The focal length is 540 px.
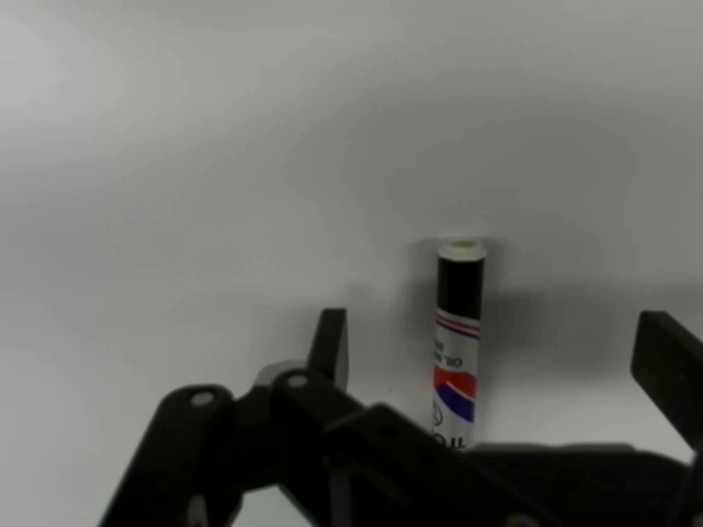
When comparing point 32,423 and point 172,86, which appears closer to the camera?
point 172,86

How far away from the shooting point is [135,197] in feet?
0.624

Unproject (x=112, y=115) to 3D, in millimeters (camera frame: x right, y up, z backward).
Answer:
(-78, 48, -182)

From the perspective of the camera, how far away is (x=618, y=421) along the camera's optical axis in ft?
0.654

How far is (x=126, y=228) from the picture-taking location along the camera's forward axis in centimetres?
19.4

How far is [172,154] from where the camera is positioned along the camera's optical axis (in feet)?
0.605

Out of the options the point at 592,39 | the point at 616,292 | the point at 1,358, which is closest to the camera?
the point at 592,39

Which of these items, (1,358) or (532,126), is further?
(1,358)

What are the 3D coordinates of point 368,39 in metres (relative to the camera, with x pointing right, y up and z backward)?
(0.006, 0.070, -0.167)

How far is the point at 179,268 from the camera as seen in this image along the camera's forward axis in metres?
0.197

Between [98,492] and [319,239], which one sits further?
[98,492]

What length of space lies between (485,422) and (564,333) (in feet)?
0.154

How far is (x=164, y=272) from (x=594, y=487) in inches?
6.25

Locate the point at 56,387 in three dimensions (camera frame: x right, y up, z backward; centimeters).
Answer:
(-11.3, -4.8, -21.7)

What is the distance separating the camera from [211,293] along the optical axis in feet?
0.652

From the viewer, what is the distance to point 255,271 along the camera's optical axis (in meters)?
0.195

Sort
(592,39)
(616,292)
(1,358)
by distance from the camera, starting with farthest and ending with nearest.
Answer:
1. (1,358)
2. (616,292)
3. (592,39)

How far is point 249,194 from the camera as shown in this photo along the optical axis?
0.611 feet

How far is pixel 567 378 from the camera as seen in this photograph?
196mm

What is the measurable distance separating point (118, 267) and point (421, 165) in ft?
0.372

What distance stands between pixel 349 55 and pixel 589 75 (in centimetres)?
7.6

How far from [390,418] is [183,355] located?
0.132 metres

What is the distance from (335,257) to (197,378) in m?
0.073
